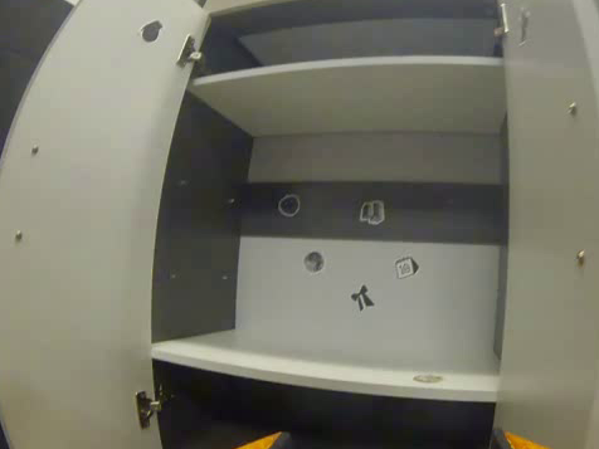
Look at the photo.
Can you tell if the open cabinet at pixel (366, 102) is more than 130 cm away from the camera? nope
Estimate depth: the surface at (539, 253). 25.3 cm
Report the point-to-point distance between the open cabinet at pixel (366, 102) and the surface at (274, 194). 28.0 cm
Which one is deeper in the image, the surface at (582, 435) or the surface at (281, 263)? the surface at (281, 263)
